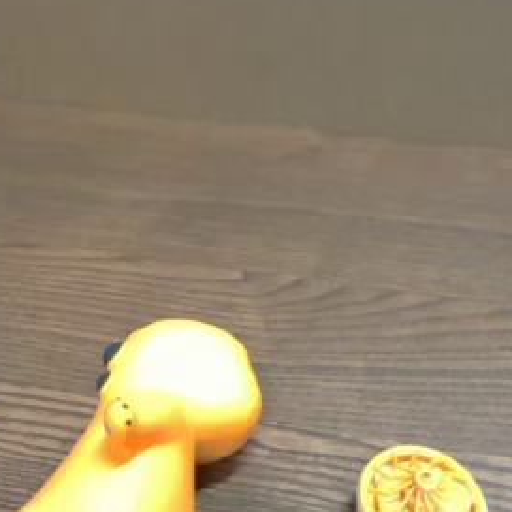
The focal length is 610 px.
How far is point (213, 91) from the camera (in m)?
0.616
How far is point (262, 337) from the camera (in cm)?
35.6
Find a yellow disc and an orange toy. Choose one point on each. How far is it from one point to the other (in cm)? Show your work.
Yellow disc: pixel (416, 488), depth ≈ 24.8 cm
Orange toy: pixel (177, 409), depth ≈ 23.1 cm
Difference in the image plane ≈ 10.2 cm
Depth difference = 24.8 - 23.1 = 1.7 cm
Distance = √(difference in the image plane² + depth difference²) = √(10.2² + 1.7²) = 10.3 cm
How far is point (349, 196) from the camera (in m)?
0.504
